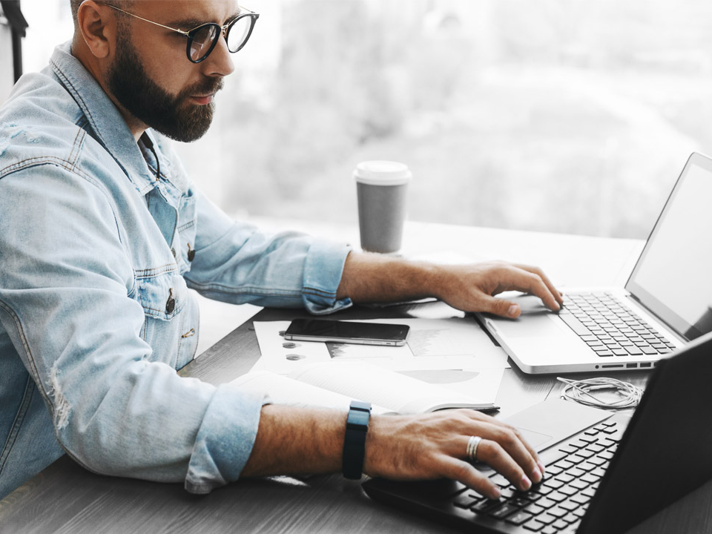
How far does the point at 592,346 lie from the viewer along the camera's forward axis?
41.4 inches

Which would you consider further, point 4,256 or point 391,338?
point 391,338

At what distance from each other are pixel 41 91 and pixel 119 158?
119 millimetres

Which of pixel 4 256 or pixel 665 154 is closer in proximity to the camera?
pixel 4 256

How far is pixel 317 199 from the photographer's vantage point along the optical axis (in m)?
6.33

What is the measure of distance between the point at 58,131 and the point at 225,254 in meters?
0.41

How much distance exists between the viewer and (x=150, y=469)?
735mm

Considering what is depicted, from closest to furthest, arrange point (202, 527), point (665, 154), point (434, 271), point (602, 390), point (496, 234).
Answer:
point (202, 527), point (602, 390), point (434, 271), point (496, 234), point (665, 154)

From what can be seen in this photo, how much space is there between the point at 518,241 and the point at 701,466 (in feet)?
2.92

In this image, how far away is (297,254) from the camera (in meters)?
1.25

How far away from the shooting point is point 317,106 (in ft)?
20.6

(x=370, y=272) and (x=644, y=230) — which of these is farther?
(x=644, y=230)

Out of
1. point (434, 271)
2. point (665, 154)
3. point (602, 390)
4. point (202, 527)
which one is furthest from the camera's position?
point (665, 154)

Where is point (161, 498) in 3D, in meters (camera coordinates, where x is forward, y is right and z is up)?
(0.72, -0.17, -0.21)

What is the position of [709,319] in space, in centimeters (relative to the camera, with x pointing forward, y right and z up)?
(103, 44, -6)

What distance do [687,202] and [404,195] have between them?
48 centimetres

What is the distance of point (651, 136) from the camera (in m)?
5.50

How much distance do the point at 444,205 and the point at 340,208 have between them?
2.59 feet

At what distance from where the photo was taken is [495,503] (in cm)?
70

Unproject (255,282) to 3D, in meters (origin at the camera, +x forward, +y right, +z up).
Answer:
(1.24, -0.15, -0.02)

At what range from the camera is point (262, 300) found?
1.24 metres

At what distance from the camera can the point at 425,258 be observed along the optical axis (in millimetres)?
1415

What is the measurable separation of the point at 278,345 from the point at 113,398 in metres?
0.37
